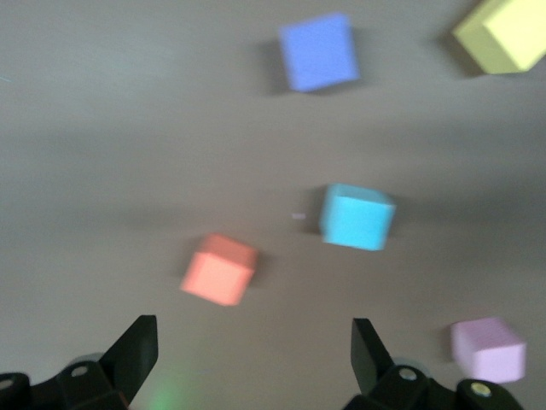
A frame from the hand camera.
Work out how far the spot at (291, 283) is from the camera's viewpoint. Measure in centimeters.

Its depth is about 47.2 centimeters.

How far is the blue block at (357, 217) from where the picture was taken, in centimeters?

I'd estimate 37.1 centimeters.

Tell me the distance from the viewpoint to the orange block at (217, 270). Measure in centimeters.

I'd say 40.9 centimeters.

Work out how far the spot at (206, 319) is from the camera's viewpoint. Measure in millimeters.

Maybe 495 millimeters.

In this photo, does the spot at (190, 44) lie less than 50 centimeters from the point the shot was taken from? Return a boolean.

True

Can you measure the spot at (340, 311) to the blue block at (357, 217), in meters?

I'd say 0.182 meters.

